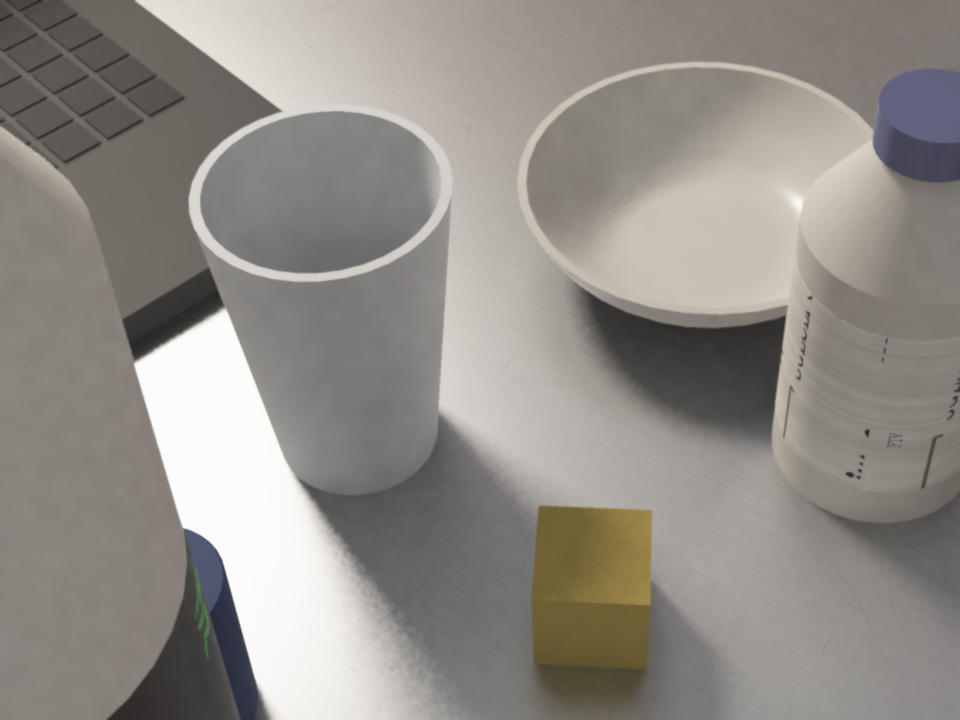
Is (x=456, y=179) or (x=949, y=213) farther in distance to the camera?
(x=456, y=179)

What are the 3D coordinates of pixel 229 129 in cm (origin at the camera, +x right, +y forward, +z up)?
(-9.4, 62.6, 8.7)

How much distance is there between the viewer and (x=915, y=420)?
0.469 metres

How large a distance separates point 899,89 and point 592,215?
0.580 ft

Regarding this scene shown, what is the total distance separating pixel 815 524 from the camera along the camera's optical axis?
1.658ft

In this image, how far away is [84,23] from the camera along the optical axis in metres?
0.674

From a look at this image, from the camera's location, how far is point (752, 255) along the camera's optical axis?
0.579m

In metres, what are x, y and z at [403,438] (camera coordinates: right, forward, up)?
(-0.023, 0.506, -0.024)

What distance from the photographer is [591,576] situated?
1.501 ft

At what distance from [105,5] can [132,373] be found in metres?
0.441

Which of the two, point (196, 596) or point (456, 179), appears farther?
point (456, 179)

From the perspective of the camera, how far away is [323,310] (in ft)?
1.464

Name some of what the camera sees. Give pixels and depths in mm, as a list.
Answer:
- cube (592, 587): 455 mm
- cup (341, 328): 453 mm

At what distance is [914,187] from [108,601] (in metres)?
0.245

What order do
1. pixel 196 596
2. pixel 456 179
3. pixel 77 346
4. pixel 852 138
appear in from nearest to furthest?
pixel 77 346, pixel 196 596, pixel 852 138, pixel 456 179

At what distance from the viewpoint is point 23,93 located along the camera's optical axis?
0.645 m

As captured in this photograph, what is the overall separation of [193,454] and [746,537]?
0.581ft

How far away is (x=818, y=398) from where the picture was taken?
0.479 m
